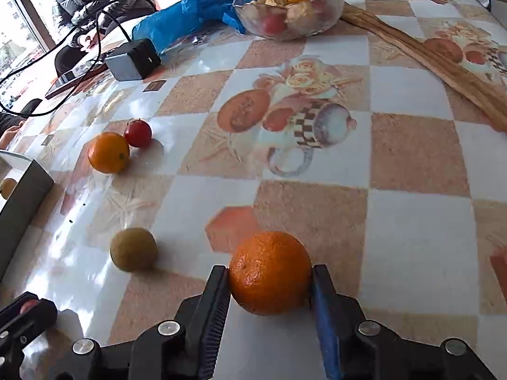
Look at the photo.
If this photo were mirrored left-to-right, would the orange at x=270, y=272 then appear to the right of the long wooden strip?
yes
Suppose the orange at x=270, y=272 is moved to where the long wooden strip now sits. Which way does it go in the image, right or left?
right
